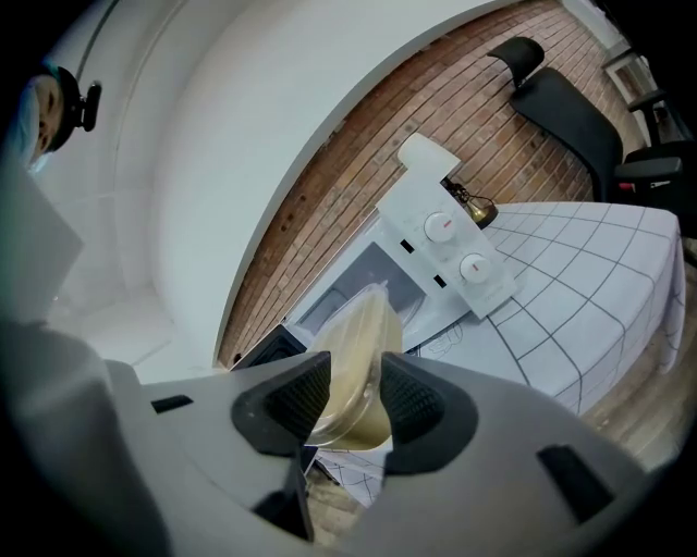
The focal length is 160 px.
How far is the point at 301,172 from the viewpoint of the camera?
25.60 inches

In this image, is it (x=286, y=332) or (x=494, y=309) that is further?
(x=286, y=332)

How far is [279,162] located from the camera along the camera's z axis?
1.857 feet

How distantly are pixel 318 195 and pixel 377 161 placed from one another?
30.0 cm

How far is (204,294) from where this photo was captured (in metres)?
1.041

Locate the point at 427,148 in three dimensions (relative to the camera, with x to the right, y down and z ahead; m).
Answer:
(0.235, -0.394, 0.409)

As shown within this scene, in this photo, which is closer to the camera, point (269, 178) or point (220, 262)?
point (269, 178)

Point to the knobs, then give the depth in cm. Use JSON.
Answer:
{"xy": [474, 269], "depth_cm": 18.3}

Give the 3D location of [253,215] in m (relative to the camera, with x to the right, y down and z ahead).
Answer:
(-0.462, -0.280, 0.683)

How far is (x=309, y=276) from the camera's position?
87.6 centimetres

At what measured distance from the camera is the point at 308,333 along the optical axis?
39.1 cm

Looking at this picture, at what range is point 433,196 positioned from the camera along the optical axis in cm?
18.3

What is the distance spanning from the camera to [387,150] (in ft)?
1.864

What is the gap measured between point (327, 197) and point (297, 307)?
55.3cm

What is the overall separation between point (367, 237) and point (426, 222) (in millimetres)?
95

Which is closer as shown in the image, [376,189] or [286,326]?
[286,326]

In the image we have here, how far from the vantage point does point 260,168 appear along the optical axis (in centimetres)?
59.2

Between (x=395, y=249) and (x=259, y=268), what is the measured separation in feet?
3.165
